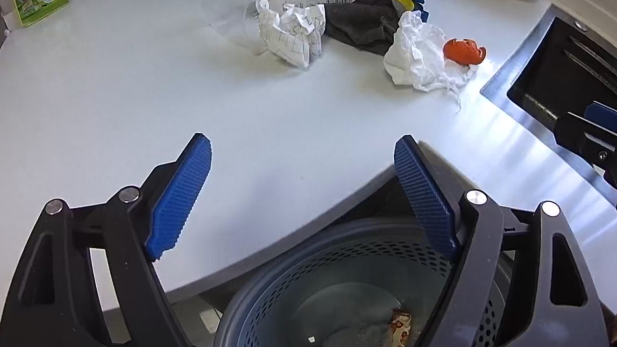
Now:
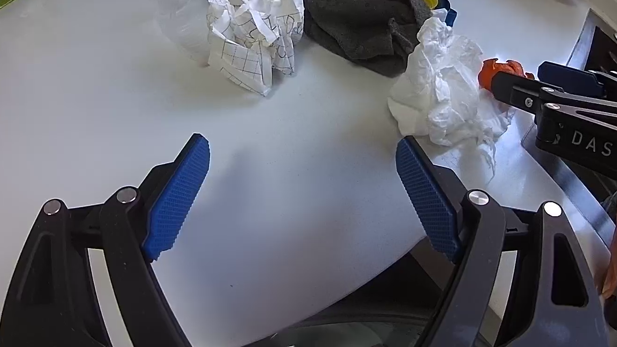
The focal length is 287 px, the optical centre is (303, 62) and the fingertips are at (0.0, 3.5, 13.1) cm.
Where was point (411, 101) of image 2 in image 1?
[398, 62]
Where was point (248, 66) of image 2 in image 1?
[295, 48]
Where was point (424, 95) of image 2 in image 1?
[406, 57]
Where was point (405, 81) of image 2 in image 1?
[393, 49]
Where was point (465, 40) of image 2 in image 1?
[430, 26]
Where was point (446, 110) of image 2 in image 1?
[421, 66]
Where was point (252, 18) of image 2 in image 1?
[296, 18]
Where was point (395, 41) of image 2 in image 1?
[386, 31]
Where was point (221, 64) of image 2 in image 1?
[278, 47]
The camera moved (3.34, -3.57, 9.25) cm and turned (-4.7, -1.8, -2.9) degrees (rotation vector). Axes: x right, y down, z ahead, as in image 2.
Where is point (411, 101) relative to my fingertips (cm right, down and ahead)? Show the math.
In image 1: (398, 62)
Lens distortion: small
Corrected for the turn = (398, 62) rotated by (4.7, 1.8, 2.9) degrees = (409, 43)
Parallax in y = 43 − 101 = -58 px
Pixels from centre = 43 − 62 = -19 px
Depth = (focal length × move down − pixels from centre × move ahead) ÷ parallax = (287 × (-3.57) − (-19) × 9.25) ÷ (-58) = (-1024.59 − (-175.75)) ÷ (-58) = -848.84 ÷ (-58) = 14.6 cm
Right of the camera ≈ 5.8 cm
Down from the camera ≈ 2.1 cm
From the fingertips = (right, down, depth) − fingertips = (5.8, 2.1, 14.6) − (0.0, 3.5, 13.1) = (5.8, -1.4, 1.5) cm
Between the fingers? no
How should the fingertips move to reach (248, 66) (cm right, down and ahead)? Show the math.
In image 1: (295, 48)
Lens distortion: small
Corrected for the turn = (295, 48) rotated by (4.7, 1.8, 2.9) degrees = (305, 24)
Parallax in x = 305 − 248 = 57 px
Pixels from centre = 305 − 303 = 2 px
Depth = (focal length × move right − pixels from centre × move ahead) ÷ parallax = (287 × 3.34 − 2 × 9.25) ÷ 57 = (958.58 − 18.5) ÷ 57 = 940.08 ÷ 57 = 16.5 cm
Right of the camera = (x − centre x) × depth ÷ focal length = (248 − 303) × 16.5 ÷ 287 = -3.2 cm
Down from the camera = (y − centre y) × depth ÷ focal length = (66 − 62) × 16.5 ÷ 287 = 0.2 cm
From the fingertips = (right, down, depth) − fingertips = (-3.2, 0.2, 16.5) − (0.0, 3.5, 13.1) = (-3.2, -3.3, 3.4) cm
Between the fingers? no
